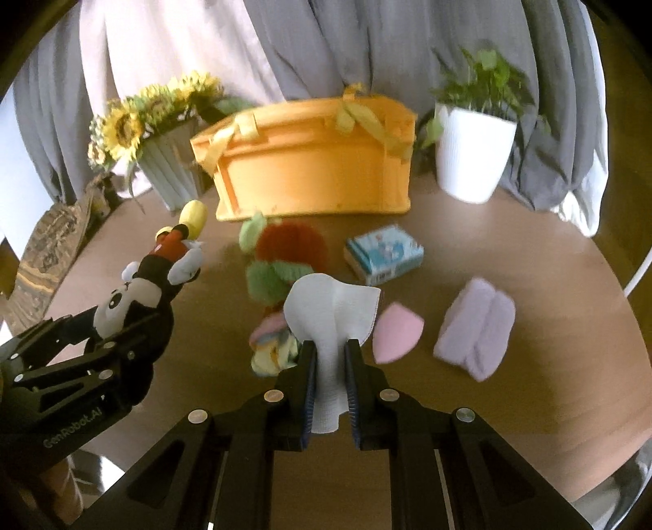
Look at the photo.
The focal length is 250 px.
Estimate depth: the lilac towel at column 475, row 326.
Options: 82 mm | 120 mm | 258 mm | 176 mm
176 mm
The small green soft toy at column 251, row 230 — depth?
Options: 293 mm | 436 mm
293 mm
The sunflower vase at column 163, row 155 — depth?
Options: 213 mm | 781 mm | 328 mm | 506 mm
328 mm
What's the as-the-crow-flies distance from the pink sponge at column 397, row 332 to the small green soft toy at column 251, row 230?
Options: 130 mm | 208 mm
208 mm
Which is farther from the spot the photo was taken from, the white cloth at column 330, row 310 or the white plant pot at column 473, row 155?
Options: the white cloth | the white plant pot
the white plant pot
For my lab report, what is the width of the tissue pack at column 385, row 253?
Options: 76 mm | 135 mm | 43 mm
76 mm
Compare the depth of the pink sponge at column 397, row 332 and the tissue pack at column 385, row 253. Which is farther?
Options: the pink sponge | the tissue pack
the tissue pack
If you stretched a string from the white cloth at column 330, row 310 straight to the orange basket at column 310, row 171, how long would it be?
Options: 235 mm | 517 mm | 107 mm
235 mm
